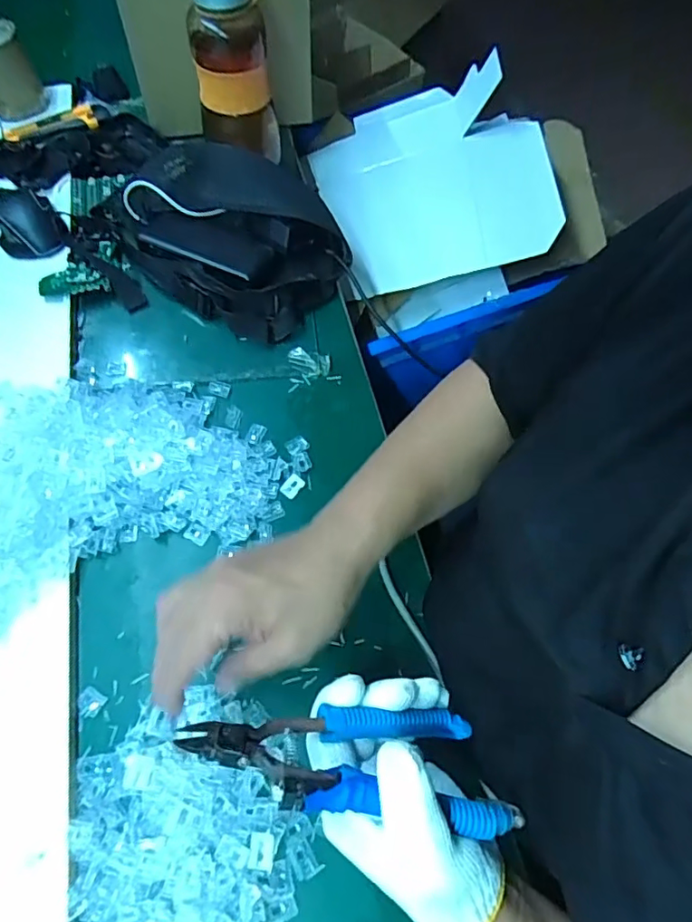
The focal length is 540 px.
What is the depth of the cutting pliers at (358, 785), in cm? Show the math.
Edges: (187, 752), (497, 801)
Physical span parallel to the image plane ≈ 18.1 cm
Span in the image = sqrt((497 - 187)^2 + (801 - 752)^2) = 314 px
Depth = focal length * physical span / span in the image = 540 * 18.1 / 314 = 31.1 cm
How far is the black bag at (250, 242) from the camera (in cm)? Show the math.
Edges: (139, 170), (331, 301)
Physical span parallel to the image plane ≈ 27.1 cm
Span in the image = sqrt((331 - 139)^2 + (301 - 170)^2) = 232 px
Depth = focal length * physical span / span in the image = 540 * 27.1 / 232 = 63.1 cm
